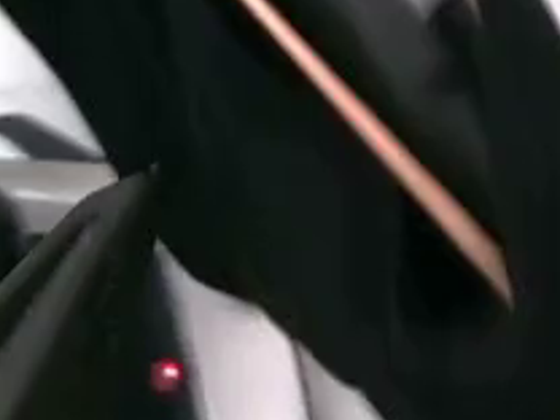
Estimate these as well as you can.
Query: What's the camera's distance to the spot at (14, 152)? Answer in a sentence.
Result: The spot at (14, 152) sits about 36.5 in away.
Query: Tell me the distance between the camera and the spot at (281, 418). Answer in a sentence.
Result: I'd say 33.2 in.
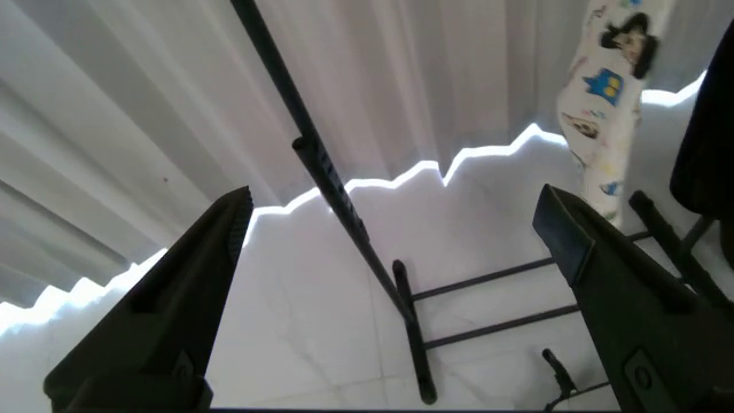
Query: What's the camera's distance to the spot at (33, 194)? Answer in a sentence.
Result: The spot at (33, 194) sits about 40.5 in away.
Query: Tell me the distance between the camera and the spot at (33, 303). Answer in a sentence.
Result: I'd say 55.7 in.
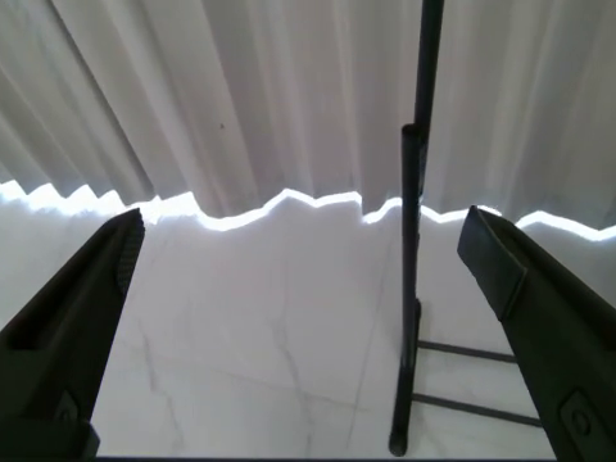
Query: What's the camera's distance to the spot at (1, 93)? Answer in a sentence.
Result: The spot at (1, 93) sits about 49.9 in away.
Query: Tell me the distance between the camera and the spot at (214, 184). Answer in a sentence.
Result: I'd say 54.4 in.
